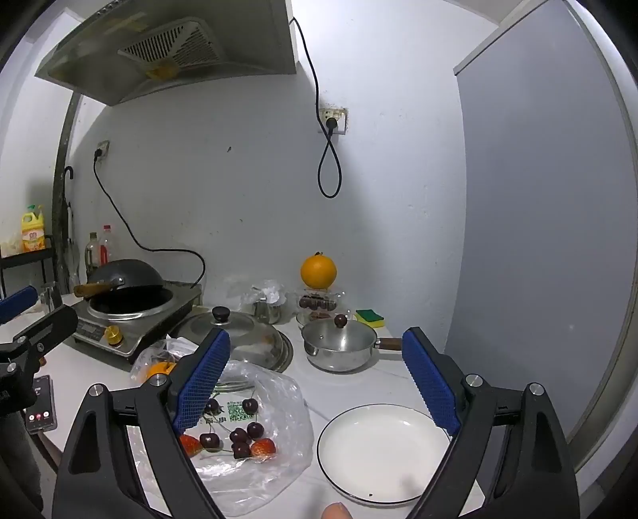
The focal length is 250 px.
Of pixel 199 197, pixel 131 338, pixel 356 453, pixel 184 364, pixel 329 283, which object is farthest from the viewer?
pixel 199 197

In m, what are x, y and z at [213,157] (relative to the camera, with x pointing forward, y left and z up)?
(0.721, 0.340, 0.349)

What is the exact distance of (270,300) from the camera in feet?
2.148

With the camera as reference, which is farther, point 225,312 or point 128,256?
point 128,256

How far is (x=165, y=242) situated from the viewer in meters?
0.767

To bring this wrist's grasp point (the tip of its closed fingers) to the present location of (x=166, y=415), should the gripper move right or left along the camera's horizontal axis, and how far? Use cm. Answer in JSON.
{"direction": "left", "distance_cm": 4.6}

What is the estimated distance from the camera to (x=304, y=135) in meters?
0.711

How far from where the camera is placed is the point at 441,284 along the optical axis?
789mm

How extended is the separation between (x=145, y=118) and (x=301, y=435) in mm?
1121

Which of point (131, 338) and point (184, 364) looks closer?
point (184, 364)

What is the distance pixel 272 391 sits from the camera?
0.337 metres

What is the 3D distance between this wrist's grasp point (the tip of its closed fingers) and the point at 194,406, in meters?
0.076

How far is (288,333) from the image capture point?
66.1 cm

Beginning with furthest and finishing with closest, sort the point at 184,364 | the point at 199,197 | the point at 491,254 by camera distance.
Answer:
the point at 199,197, the point at 491,254, the point at 184,364

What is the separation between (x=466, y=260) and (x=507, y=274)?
0.155 meters

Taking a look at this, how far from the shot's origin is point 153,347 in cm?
34.5

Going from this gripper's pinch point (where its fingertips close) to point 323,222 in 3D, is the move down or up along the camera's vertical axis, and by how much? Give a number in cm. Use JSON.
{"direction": "up", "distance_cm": 15.8}

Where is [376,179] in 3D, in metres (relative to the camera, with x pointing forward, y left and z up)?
(0.734, -0.195, 0.261)

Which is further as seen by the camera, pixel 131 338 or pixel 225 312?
pixel 225 312

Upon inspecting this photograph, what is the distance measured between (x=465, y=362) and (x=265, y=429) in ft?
1.603

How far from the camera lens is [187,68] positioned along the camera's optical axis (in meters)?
0.598

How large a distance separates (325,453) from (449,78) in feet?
3.850

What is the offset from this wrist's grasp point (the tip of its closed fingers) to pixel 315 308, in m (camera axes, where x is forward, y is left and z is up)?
(0.522, 0.001, -0.087)

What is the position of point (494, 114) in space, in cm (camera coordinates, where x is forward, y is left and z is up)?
(36.4, -39.9, 32.7)

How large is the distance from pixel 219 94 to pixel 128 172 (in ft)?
1.531

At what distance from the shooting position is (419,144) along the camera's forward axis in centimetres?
71.1

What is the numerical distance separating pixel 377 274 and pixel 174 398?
763 millimetres
